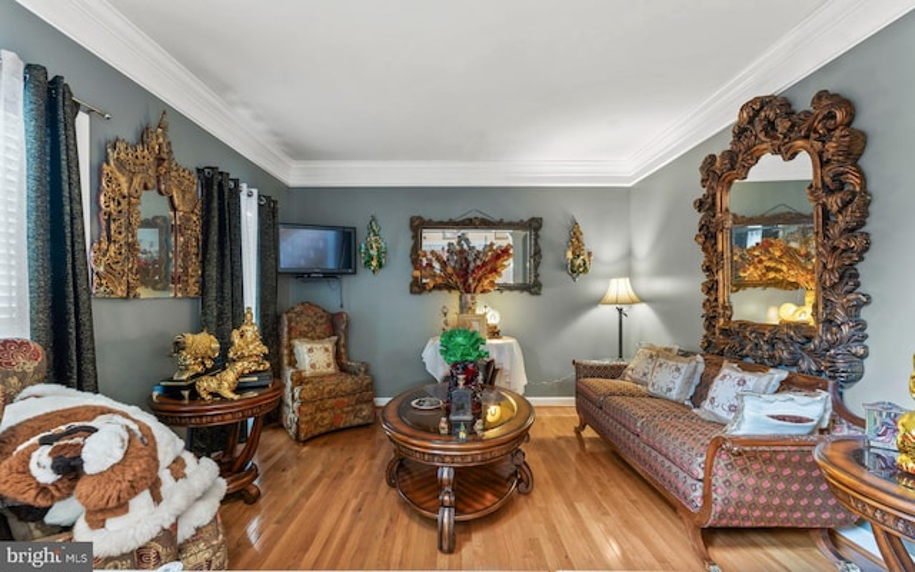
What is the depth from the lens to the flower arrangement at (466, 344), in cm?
216.0
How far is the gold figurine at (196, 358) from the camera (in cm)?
211.9
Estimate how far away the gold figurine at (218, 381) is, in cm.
202.6
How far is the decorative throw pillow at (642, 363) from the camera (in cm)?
303.7
